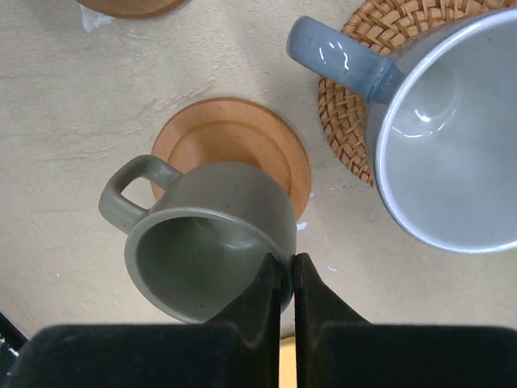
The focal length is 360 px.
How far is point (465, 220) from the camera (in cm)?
12.0
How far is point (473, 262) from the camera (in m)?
0.23
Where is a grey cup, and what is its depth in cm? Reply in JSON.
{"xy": [198, 247], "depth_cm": 17.4}
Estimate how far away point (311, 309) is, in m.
0.09
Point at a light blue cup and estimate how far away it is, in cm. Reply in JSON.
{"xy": [470, 148], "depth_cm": 15.1}
